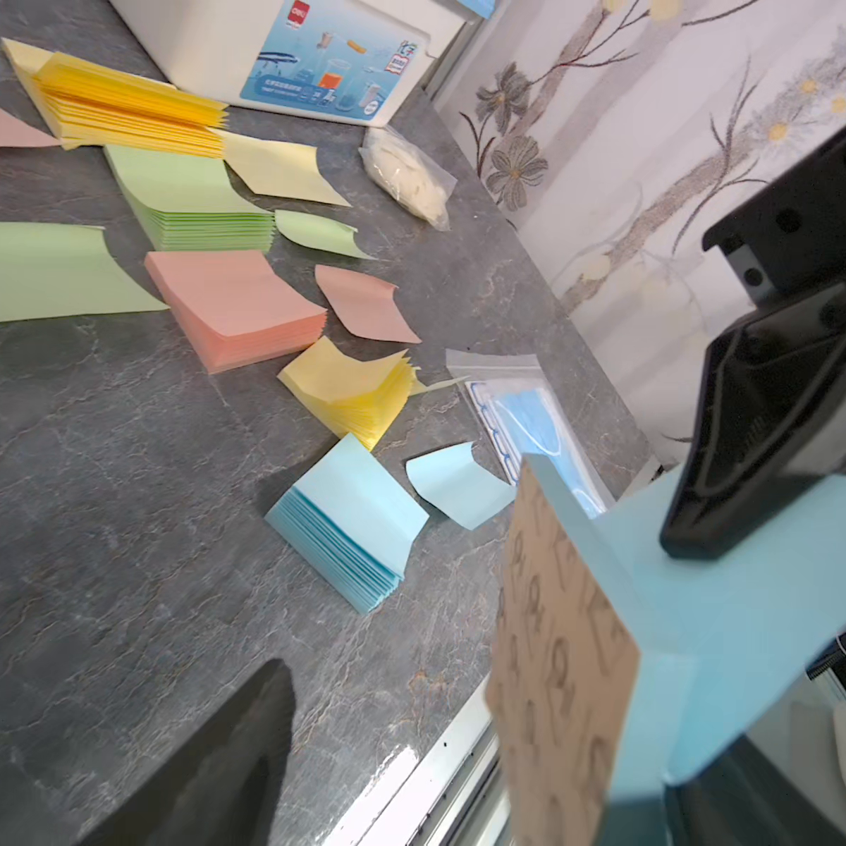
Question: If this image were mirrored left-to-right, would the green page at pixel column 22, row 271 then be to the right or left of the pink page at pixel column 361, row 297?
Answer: right

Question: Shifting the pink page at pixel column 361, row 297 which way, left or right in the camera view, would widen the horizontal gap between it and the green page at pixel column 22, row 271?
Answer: right

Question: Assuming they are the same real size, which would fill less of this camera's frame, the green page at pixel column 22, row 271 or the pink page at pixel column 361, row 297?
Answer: the pink page

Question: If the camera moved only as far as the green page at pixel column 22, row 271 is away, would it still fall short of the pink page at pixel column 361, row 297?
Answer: yes

